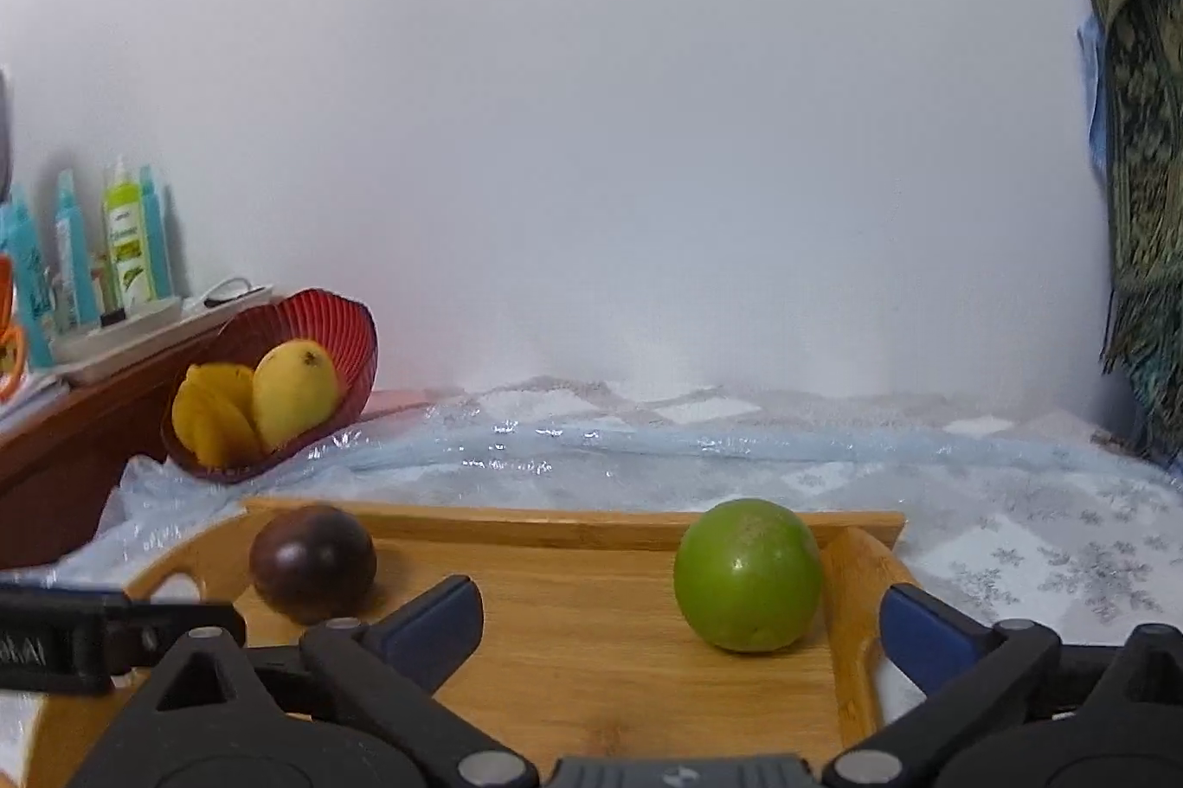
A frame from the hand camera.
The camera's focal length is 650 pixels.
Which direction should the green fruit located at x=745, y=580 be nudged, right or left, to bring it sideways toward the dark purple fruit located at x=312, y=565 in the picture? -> left
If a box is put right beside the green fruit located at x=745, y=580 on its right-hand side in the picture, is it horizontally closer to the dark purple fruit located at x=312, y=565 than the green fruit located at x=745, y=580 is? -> no
